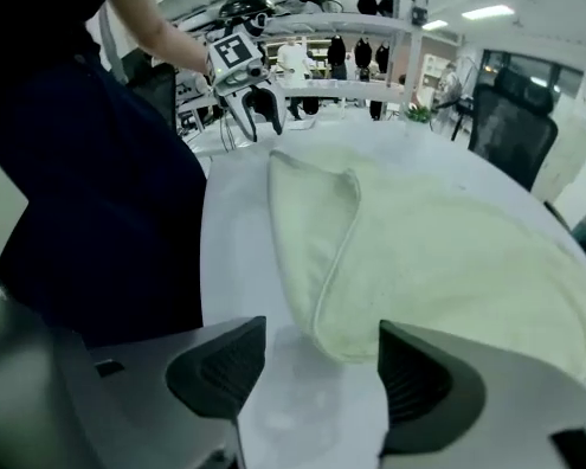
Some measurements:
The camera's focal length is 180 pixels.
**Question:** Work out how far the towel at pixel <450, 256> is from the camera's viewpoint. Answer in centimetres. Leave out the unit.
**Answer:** 16.2

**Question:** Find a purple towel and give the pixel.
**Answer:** not in frame

